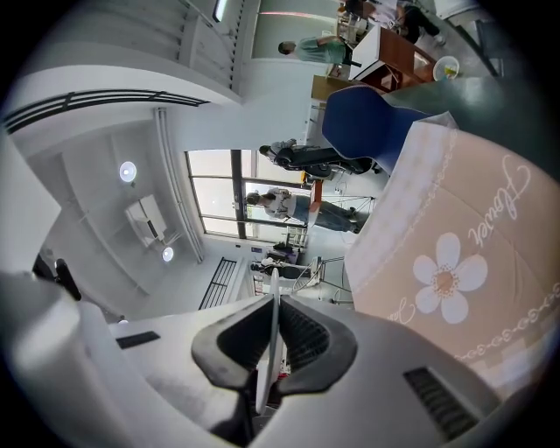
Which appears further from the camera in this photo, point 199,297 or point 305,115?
point 199,297

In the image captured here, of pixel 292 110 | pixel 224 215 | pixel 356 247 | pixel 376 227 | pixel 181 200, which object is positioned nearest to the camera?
pixel 376 227

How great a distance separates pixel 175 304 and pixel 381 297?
5.78m

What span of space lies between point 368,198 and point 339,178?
3.400 feet

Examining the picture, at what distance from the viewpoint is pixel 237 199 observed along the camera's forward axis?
13.632 ft

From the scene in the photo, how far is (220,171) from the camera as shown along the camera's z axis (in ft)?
12.16

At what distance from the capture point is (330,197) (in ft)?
8.79

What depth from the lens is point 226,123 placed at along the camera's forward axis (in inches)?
105.08

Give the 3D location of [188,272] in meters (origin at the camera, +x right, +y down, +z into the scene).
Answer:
(-3.735, 1.761, 4.639)

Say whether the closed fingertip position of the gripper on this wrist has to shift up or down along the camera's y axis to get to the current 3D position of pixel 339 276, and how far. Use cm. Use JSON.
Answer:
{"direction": "down", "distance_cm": 71.5}

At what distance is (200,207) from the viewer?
4.52 meters

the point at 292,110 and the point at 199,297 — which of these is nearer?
the point at 292,110

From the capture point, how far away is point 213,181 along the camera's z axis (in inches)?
153.50

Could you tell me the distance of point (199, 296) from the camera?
409.9 cm

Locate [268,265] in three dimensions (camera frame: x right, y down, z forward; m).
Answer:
(-0.275, 0.803, 2.867)

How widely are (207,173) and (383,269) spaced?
4.71 m

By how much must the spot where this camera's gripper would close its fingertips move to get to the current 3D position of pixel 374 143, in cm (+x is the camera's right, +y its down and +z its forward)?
(57.7, -57.0, 51.9)

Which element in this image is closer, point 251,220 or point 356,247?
point 356,247

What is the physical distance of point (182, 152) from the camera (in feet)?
10.36

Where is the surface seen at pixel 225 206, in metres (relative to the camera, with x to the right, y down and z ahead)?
(-1.937, -0.778, 4.428)

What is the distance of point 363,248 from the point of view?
46.6 cm

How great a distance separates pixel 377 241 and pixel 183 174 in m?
4.88

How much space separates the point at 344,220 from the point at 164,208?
5386mm

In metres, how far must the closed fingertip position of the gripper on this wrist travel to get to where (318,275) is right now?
1.43

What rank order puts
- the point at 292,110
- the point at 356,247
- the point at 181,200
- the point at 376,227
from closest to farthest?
the point at 376,227
the point at 356,247
the point at 292,110
the point at 181,200

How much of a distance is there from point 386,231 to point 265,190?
3.90 metres

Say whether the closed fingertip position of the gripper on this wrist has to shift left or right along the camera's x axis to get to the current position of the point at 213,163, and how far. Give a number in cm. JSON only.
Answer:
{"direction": "left", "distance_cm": 201.2}
